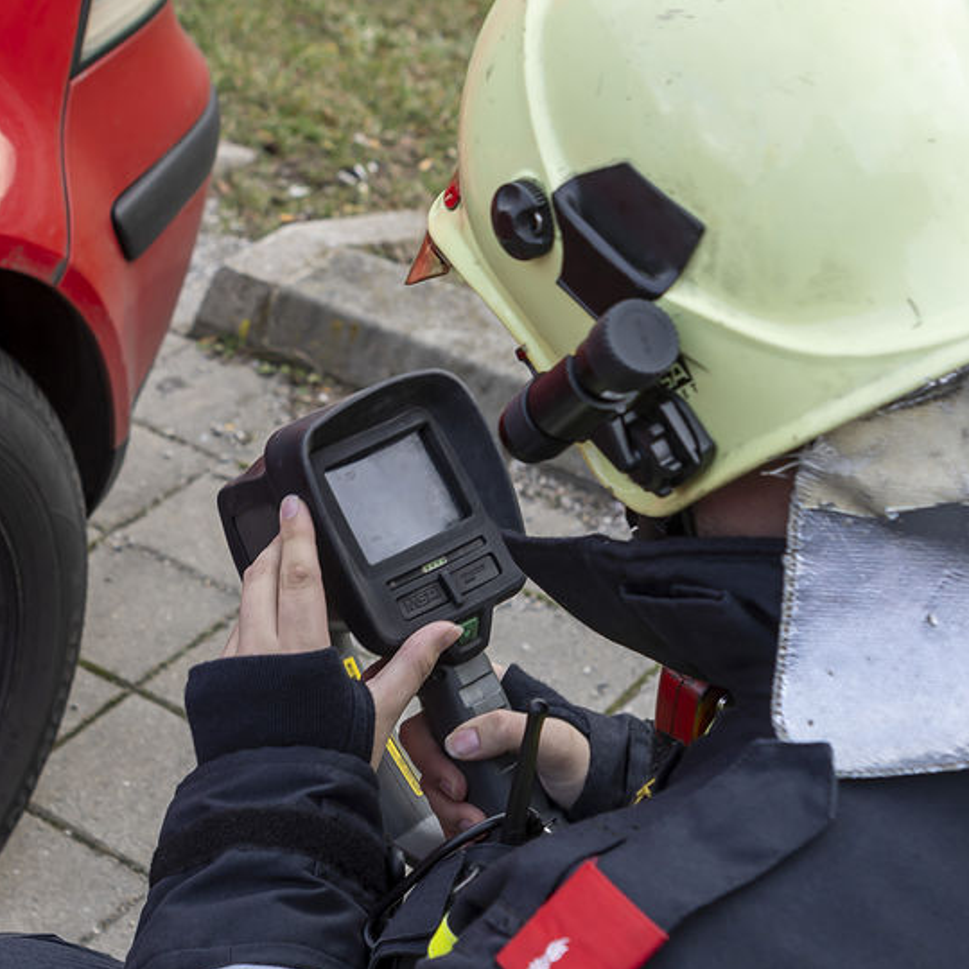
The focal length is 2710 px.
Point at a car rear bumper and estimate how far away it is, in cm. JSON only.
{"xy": [135, 194], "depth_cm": 207.2}
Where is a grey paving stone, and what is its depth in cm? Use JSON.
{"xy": [42, 890], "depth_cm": 217.7}
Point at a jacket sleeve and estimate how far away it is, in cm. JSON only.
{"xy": [257, 890], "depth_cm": 150.4}
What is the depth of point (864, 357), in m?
1.406
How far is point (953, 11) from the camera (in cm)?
141.8
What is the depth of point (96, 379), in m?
2.071
